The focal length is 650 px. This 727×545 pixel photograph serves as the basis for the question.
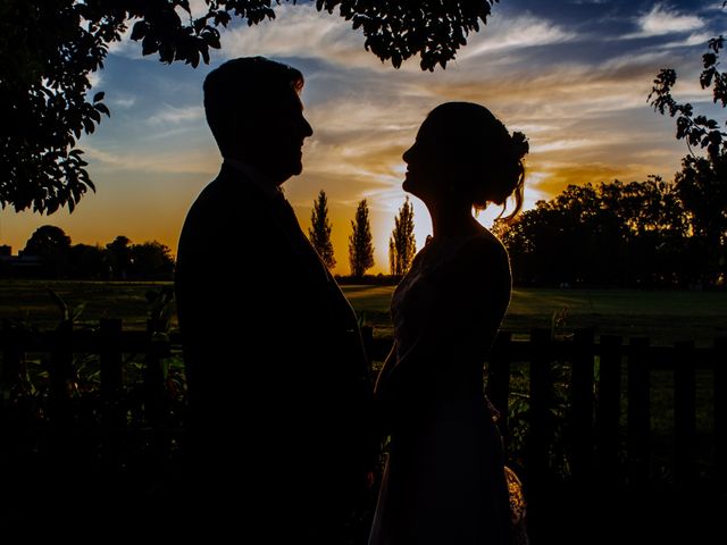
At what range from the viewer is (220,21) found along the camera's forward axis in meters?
6.98

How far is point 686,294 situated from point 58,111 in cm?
8088

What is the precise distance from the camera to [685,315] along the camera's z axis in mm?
36219

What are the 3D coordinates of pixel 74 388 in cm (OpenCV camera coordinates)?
(-235, 95, 530)

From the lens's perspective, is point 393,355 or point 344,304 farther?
point 393,355

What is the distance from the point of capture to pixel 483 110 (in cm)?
226

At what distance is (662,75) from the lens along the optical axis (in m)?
8.79

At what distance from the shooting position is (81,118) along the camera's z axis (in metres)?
7.79

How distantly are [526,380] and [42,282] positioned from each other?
50.0 m

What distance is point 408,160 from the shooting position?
2.29 m

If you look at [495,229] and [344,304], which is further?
[495,229]

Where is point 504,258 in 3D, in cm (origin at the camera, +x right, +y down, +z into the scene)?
(45, -5, 208)

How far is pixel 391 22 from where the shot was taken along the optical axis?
23.6ft

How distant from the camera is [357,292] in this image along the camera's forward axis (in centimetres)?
5900

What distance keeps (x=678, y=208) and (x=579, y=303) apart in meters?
36.6

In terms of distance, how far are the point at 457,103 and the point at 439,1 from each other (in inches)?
211

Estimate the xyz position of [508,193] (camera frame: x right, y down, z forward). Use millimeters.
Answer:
(535, -292, 2406)

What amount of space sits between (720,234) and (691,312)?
33418mm

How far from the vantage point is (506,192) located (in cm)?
238

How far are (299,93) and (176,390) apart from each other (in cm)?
394
